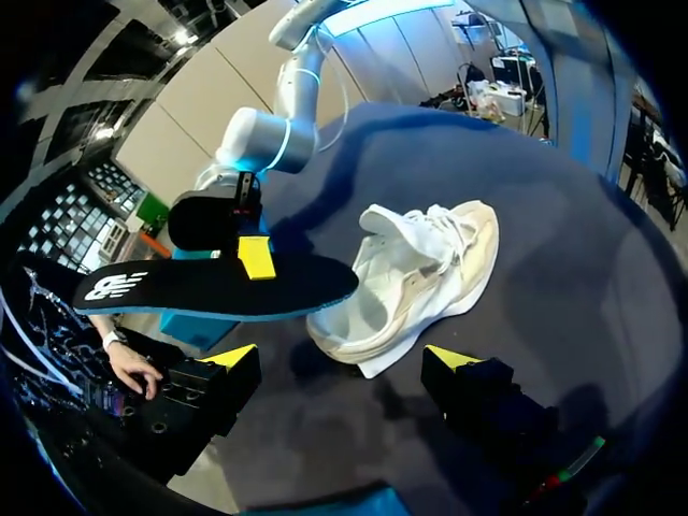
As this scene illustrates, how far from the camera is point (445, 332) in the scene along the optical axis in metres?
0.258

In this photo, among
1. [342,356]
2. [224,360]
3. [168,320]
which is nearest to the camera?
[224,360]

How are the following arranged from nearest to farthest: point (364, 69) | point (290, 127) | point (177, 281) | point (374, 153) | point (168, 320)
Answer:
point (177, 281)
point (290, 127)
point (168, 320)
point (374, 153)
point (364, 69)

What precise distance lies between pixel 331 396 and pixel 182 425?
28.5 centimetres

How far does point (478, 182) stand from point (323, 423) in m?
0.476

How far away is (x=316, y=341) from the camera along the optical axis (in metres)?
0.222

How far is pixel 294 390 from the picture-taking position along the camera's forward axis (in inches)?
12.37

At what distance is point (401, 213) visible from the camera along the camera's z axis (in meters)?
0.399

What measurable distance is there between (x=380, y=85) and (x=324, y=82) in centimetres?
55.5

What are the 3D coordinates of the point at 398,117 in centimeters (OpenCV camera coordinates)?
(18.5, -47.9, 62.0)

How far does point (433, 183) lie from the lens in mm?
399

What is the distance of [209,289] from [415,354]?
0.801 feet

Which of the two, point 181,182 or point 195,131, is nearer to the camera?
point 195,131

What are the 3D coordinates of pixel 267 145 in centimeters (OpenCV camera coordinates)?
(-11.9, -18.7, 31.2)

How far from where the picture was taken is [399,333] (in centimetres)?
21.7

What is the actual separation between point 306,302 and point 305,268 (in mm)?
47

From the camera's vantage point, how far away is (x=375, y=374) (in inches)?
10.36

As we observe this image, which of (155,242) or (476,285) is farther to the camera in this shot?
(155,242)

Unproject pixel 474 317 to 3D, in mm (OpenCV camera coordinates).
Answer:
(168, 68, 247)

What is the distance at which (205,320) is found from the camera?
417mm

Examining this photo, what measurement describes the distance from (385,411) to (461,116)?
701mm

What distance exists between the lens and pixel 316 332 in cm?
21.8

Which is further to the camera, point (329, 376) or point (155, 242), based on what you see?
point (155, 242)
